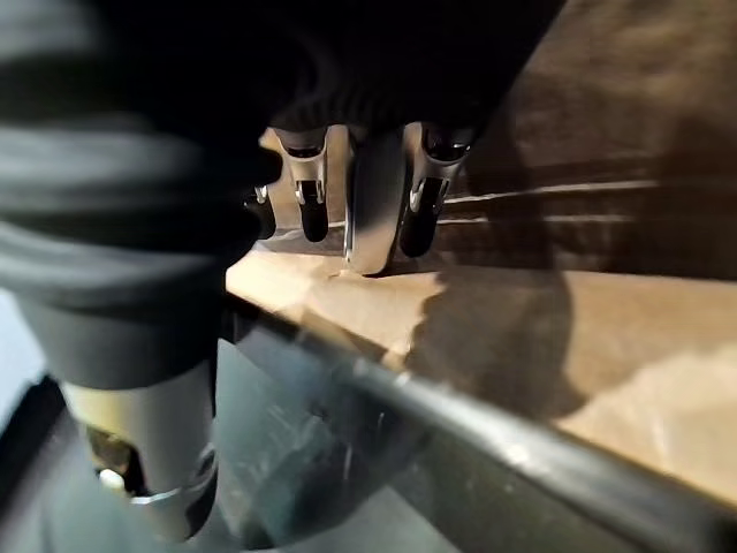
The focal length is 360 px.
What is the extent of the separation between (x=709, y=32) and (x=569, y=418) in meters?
0.098

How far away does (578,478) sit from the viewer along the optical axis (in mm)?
67

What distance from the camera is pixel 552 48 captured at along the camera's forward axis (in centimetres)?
10.7

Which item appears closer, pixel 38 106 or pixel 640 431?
pixel 38 106

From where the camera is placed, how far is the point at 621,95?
0.102 meters

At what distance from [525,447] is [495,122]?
4.23 inches

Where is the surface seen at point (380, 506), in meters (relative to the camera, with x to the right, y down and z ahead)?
(0.008, 0.058, 0.100)

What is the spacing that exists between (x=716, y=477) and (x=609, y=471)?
2.6cm

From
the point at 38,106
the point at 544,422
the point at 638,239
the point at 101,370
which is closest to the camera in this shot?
the point at 38,106

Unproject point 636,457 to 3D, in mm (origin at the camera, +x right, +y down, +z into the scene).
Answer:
(60, 34, 76)

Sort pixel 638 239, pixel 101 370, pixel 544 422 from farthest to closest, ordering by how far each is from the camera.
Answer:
pixel 638 239, pixel 544 422, pixel 101 370

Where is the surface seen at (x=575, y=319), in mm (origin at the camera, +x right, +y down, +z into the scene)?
(64, 7, 105)

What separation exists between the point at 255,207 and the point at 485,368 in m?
0.099

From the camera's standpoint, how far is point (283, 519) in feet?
0.413

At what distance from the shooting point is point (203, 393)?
8.0 cm

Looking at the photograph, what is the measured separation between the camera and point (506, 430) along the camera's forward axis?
3.15 inches

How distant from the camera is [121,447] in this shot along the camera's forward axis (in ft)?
0.249

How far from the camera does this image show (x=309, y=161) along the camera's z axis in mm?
129

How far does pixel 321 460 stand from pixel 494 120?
13.2cm

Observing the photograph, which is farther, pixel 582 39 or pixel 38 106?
pixel 582 39

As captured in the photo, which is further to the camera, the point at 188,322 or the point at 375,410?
the point at 375,410

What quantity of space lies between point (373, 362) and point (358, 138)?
0.075m

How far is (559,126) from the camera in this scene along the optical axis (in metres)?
0.117
